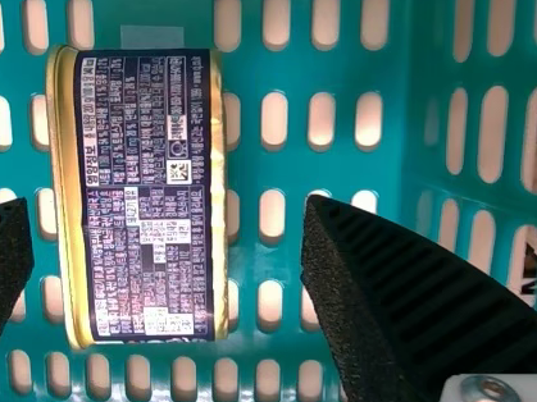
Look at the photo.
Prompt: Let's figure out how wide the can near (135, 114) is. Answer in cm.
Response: Something like 4.9 cm.

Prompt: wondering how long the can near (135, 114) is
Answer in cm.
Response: Somewhere around 8.8 cm.

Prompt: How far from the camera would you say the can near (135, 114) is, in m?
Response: It's roughly 0.143 m from the lens.

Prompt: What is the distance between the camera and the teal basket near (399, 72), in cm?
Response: About 18.6 cm.

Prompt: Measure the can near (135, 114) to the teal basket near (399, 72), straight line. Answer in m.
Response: My estimate is 0.106 m.

